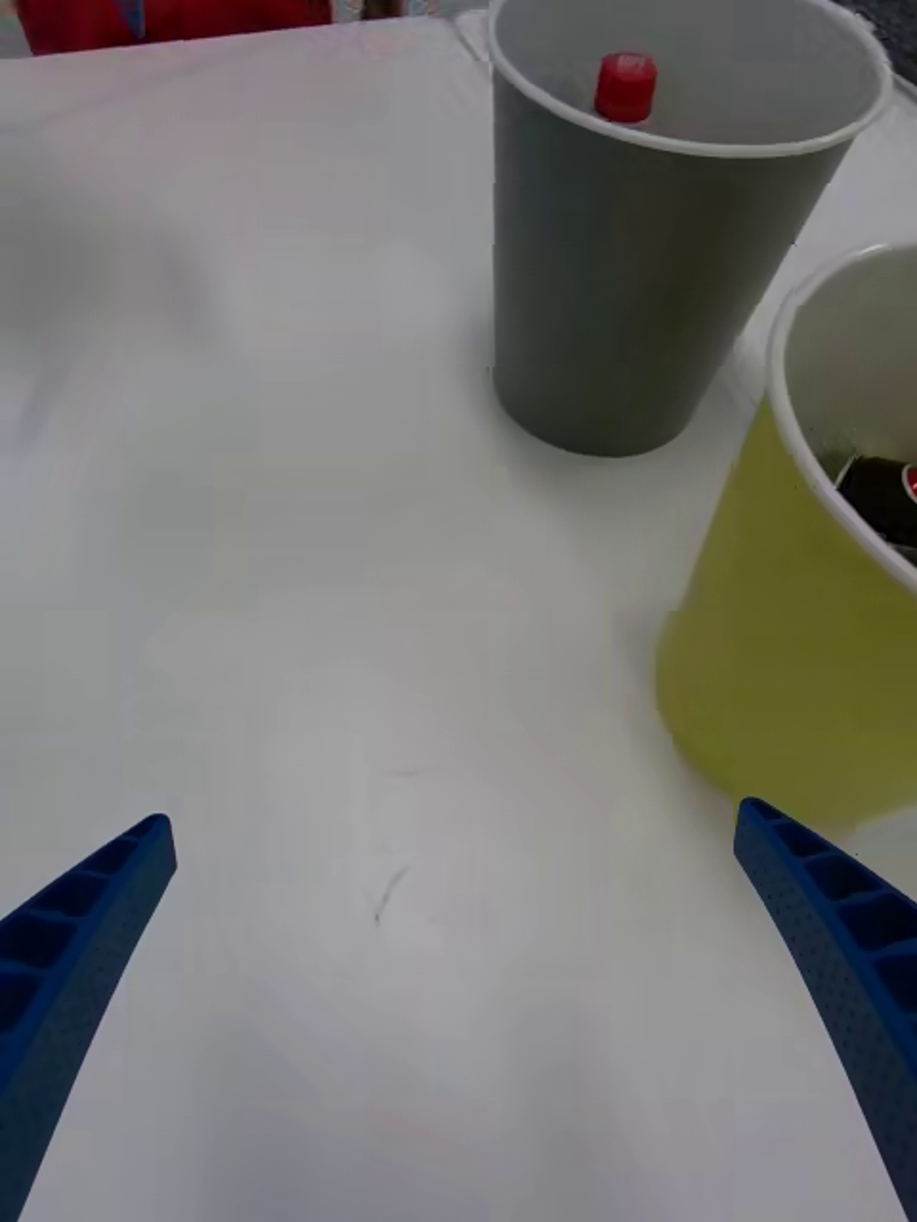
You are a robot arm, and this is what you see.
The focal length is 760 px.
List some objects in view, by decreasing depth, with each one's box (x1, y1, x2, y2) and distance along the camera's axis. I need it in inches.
1. bottle with red cap: [594, 52, 657, 126], 15.4 in
2. gray cup: [491, 0, 892, 454], 15.3 in
3. yellow cup: [657, 246, 917, 825], 11.6 in

